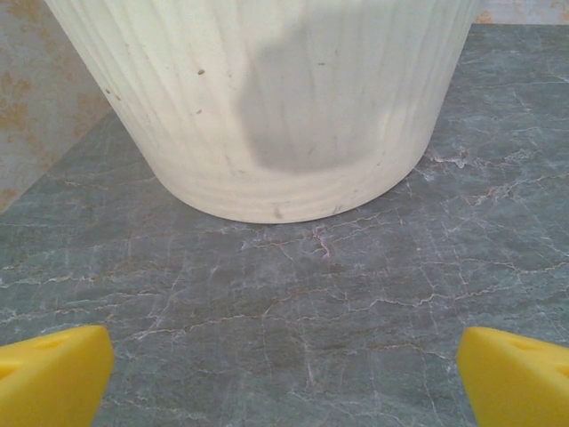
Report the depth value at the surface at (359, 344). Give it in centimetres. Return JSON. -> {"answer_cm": 16.1}
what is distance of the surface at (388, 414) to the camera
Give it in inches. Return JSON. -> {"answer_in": 5.6}
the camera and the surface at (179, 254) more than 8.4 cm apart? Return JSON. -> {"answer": true}
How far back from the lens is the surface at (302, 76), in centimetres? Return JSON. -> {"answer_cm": 13.2}
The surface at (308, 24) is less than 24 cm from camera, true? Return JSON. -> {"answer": true}
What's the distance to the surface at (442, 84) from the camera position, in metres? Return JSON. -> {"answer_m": 0.175}
